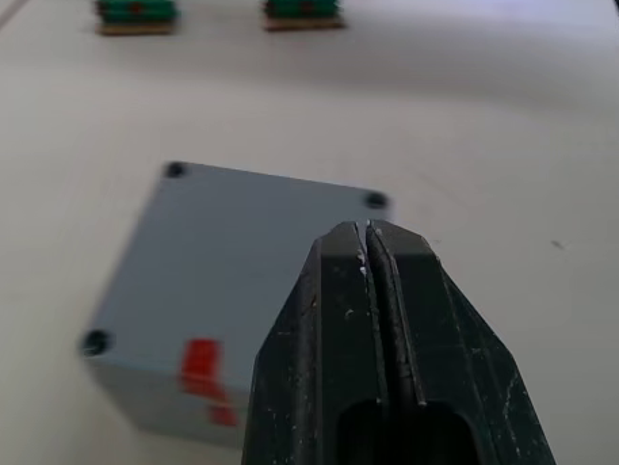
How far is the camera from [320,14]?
0.32 meters

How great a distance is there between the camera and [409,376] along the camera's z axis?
6.2cm

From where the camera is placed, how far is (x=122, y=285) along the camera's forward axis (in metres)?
0.15

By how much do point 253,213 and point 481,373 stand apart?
4.35 inches

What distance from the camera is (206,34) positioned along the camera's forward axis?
0.31 meters

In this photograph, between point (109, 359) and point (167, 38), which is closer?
point (109, 359)

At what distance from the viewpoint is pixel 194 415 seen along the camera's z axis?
153 millimetres

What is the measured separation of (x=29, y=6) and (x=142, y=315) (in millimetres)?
270

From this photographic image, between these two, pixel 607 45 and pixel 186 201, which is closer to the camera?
pixel 186 201

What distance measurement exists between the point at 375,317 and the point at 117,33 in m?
0.29

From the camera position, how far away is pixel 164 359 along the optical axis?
0.14 meters

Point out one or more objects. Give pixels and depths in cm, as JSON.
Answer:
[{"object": "lid", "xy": [251, 258], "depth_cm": 15.5}, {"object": "red label", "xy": [201, 366], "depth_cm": 13.5}]

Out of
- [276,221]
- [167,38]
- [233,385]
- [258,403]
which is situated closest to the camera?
[258,403]

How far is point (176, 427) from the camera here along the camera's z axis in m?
0.17

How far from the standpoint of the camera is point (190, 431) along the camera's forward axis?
166mm

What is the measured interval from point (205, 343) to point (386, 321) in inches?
3.14

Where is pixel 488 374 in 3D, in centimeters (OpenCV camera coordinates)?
(2.1, 1.7, 6.3)

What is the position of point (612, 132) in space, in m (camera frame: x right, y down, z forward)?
(0.160, -0.053, 0.275)
